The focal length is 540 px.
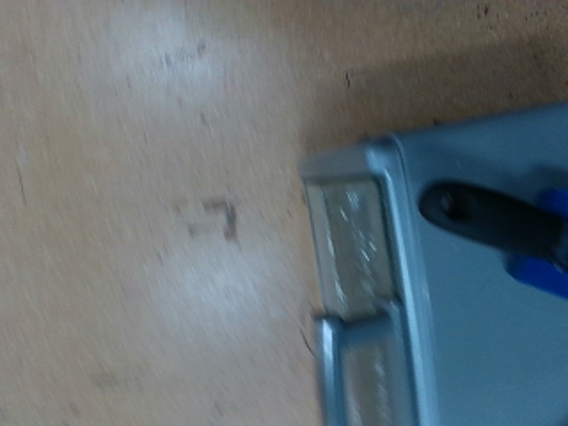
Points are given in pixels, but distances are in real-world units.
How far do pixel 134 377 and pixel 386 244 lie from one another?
357mm

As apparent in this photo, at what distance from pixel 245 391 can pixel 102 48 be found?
36.6 cm

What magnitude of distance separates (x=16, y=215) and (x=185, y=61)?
221 millimetres

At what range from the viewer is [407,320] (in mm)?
304

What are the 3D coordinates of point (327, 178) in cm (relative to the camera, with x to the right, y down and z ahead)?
(2.4, -2.2, 36.9)

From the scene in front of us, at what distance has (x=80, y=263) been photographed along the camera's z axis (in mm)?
535

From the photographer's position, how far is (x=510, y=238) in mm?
238

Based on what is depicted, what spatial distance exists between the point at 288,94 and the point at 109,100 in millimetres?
172

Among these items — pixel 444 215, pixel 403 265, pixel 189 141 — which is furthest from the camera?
pixel 189 141

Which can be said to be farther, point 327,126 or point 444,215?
point 327,126

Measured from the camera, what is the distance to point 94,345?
54.4 cm

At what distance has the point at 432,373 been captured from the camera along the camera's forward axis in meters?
0.306

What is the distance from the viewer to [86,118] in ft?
1.720

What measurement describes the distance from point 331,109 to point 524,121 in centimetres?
26.0

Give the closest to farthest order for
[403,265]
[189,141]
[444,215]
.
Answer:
[444,215] → [403,265] → [189,141]

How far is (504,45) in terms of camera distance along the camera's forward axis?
1.765 feet

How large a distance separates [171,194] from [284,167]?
11.5cm

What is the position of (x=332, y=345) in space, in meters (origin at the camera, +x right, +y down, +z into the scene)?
(0.021, 0.072, 0.290)

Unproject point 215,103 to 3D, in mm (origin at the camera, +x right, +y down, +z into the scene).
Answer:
(-75, -104, 529)

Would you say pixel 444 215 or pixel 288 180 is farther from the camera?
pixel 288 180

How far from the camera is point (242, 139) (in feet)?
1.747

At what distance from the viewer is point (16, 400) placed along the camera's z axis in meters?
0.546

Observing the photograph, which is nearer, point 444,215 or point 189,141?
point 444,215
